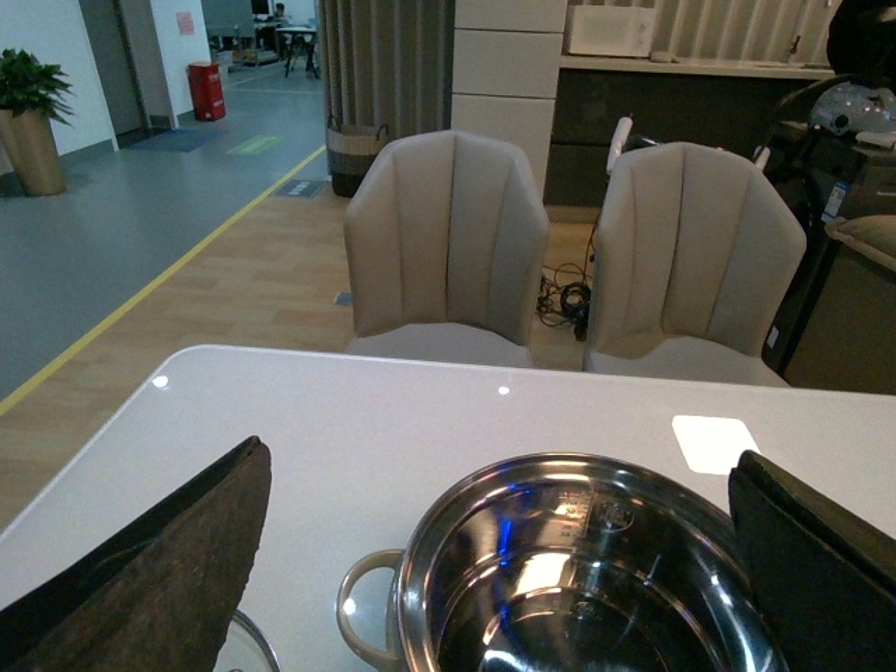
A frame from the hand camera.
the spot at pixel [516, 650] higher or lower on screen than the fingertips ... Lower.
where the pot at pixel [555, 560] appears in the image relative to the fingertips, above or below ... Below.
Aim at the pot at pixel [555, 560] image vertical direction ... Down.
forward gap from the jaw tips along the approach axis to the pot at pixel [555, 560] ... 0.20 m.
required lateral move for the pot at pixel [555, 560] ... Right.
